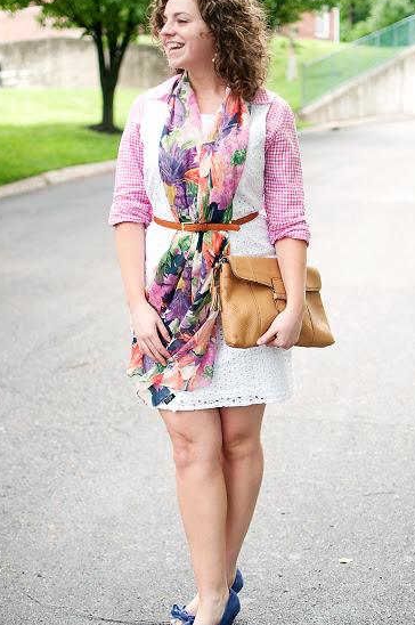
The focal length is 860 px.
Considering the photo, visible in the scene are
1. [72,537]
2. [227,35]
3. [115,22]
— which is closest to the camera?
[227,35]

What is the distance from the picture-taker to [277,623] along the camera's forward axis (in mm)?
2856

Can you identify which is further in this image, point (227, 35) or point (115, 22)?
point (115, 22)

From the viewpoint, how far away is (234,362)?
2.63m

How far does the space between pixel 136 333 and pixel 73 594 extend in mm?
1040

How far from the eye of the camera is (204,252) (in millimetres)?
2559

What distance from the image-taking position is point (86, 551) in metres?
3.35

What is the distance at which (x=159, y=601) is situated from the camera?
3.00 meters

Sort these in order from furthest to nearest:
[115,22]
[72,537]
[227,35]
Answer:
[115,22]
[72,537]
[227,35]

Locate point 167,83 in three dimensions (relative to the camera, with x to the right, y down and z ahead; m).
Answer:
(-0.13, -0.71, 2.69)

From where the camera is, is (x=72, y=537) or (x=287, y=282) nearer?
(x=287, y=282)

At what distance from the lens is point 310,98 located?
28.4 metres

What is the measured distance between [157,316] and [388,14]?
144 feet

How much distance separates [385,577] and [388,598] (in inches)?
5.3

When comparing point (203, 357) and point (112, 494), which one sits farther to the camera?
point (112, 494)

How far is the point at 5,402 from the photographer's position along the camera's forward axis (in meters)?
5.02

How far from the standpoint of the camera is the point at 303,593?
302 centimetres

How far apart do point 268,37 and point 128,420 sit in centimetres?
256

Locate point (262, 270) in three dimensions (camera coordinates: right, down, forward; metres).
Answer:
(0.16, -0.12, 2.57)

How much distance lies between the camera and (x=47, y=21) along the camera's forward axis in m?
39.7

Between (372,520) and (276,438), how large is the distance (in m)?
1.00

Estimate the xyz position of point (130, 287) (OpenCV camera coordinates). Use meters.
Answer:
(-0.23, -0.07, 2.64)

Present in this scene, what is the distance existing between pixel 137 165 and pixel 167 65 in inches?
17.2
